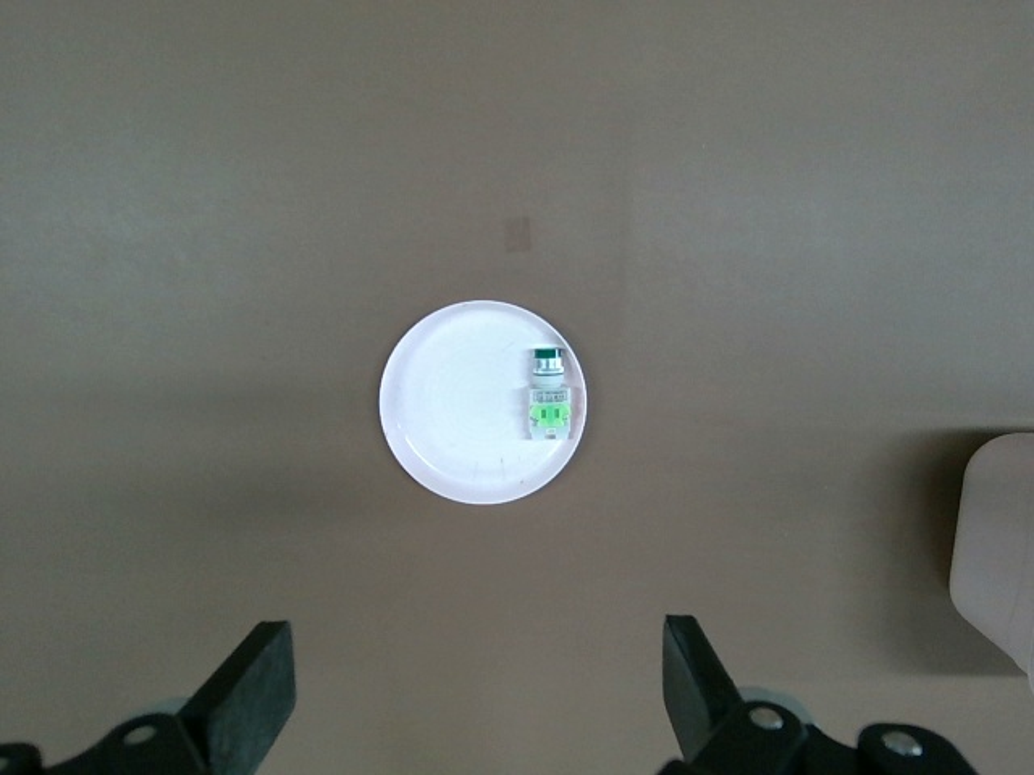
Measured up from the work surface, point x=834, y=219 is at 0.00 metres.
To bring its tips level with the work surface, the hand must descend 0.42 metres.
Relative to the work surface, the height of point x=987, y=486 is 0.05 metres.
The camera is 0.57 metres above the work surface.
